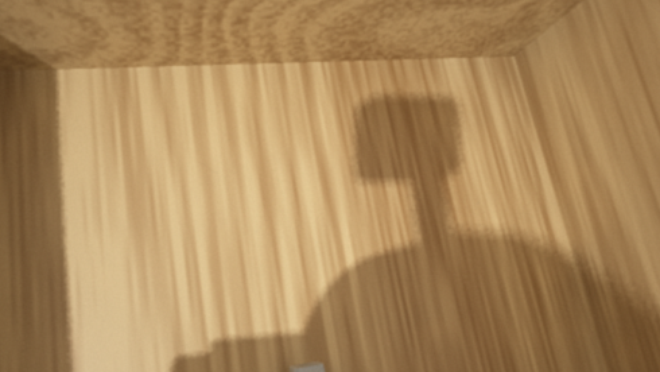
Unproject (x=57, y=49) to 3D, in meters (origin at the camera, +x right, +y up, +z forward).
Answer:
(-0.101, 0.051, 0.162)

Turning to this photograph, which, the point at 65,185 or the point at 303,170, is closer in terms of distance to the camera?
the point at 65,185

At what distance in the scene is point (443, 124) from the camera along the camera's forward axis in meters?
0.22

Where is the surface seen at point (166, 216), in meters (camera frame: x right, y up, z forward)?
(-0.064, -0.012, 0.171)

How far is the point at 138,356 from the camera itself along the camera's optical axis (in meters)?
0.15

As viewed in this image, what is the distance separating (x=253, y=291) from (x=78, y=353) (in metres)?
0.07

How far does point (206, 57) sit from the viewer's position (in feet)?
0.61

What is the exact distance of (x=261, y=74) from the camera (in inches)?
7.85

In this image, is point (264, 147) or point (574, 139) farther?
point (574, 139)

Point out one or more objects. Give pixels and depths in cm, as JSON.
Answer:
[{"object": "bin", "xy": [291, 198], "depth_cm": 18.8}]

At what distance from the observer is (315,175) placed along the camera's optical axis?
0.635ft

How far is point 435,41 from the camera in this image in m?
0.21

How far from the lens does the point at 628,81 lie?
0.619ft

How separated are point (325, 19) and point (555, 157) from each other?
0.13 meters

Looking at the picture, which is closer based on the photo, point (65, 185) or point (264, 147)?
point (65, 185)

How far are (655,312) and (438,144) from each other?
108 mm

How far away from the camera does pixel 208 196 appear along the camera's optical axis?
0.583ft

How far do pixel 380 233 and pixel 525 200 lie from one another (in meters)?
0.08
